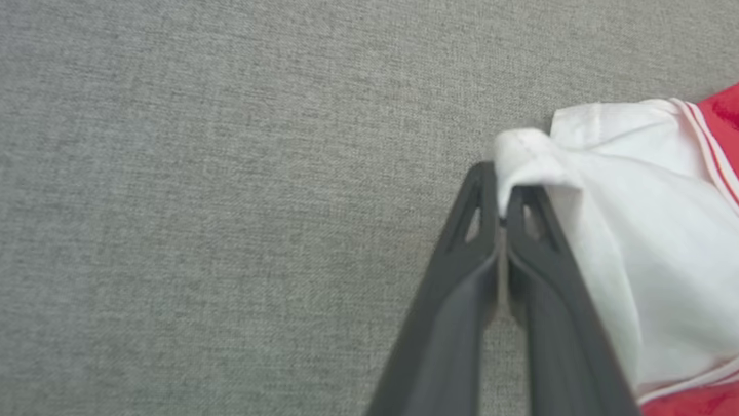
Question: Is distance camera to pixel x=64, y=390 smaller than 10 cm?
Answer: no

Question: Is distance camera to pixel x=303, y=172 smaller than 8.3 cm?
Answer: no

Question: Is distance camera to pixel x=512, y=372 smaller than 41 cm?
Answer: yes

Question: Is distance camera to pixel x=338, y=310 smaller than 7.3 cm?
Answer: no

